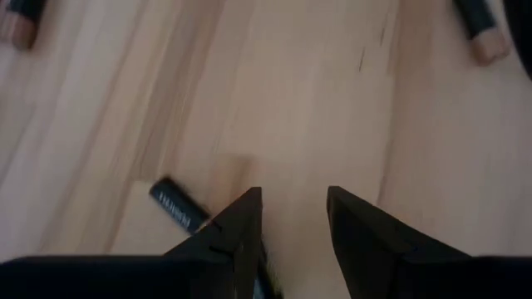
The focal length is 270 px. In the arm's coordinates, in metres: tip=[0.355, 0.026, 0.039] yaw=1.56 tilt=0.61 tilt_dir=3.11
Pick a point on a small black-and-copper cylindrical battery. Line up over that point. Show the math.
Small black-and-copper cylindrical battery: at (490, 46)
Going straight down, the gripper lands at: (286, 205)
Offset right in the picture ≈ 0.116 m
Offset up in the picture ≈ 0.085 m
Picture right, in the arm's axes = (cos(yaw), sin(yaw)) = (cos(1.56), sin(1.56)) = (0.011, 1.000)
Picture up, in the arm's axes = (-sin(yaw), cos(yaw)) = (-1.000, 0.011)
Move = offset right · picture right + offset up · picture up = 0.116 · (0.011, 1.000) + 0.085 · (-1.000, 0.011) = (-0.084, 0.117) m
Target = tip + move = (0.355, 0.026) + (-0.084, 0.117) = (0.271, 0.143) m
Length of the move = √((-0.084)² + 0.117²) = 0.144 m
Lined up before moving (within 0.02 m)? 0.144 ≥ 0.02, so no
